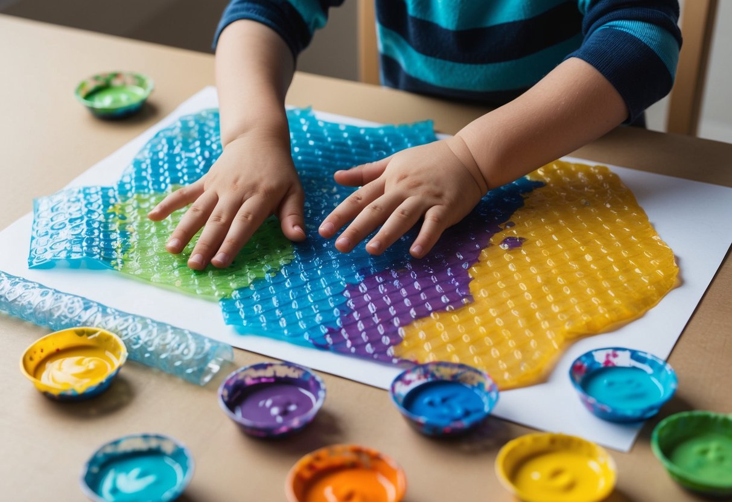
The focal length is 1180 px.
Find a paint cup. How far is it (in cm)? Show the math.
Pixel: (271, 398)
Edges: (219, 400), (324, 396)
Size in pixels = √((324 − 219)² + (400 − 396)²) = 105 px
Physical size ≈ 6.4 cm
Depth = focal length × physical size / size in pixels = 1180 × 6.4 / 105 = 71.9 cm
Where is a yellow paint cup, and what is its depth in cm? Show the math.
Pixel: (74, 362)
Edges: (21, 371), (127, 353)
Size in pixels = √((127 − 21)² + (371 − 353)²) = 108 px
Physical size ≈ 6.8 cm
Depth = focal length × physical size / size in pixels = 1180 × 6.8 / 108 = 74.3 cm
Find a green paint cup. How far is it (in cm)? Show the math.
Pixel: (114, 93)
Edges: (76, 97), (151, 90)
Size in pixels = √((151 − 76)² + (97 − 90)²) = 75 px
Physical size ≈ 7.1 cm
Depth = focal length × physical size / size in pixels = 1180 × 7.1 / 75 = 111.7 cm
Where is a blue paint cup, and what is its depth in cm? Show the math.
Pixel: (622, 384)
Edges: (569, 377), (676, 389)
Size in pixels = √((676 − 569)² + (389 − 377)²) = 108 px
Physical size ≈ 6.6 cm
Depth = focal length × physical size / size in pixels = 1180 × 6.6 / 108 = 72.1 cm
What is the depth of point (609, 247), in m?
0.858
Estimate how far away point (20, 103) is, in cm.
109.8
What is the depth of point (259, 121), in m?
0.968
